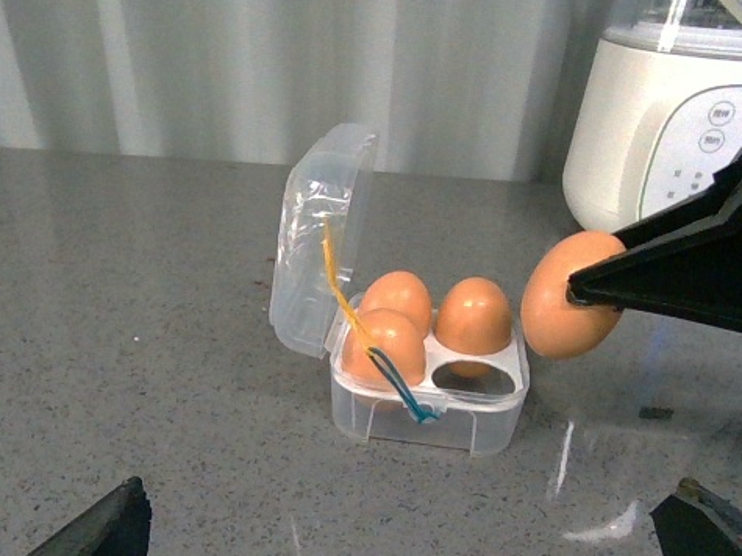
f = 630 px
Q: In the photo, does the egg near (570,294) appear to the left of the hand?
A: No
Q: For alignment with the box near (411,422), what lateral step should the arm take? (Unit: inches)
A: From here, 1 in to the right.
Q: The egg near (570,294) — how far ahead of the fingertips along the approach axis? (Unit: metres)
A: I'd say 0.17 m.
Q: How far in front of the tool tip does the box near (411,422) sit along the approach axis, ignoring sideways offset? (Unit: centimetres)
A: About 17 cm.
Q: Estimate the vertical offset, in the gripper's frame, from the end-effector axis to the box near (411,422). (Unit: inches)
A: Move 4 in down.
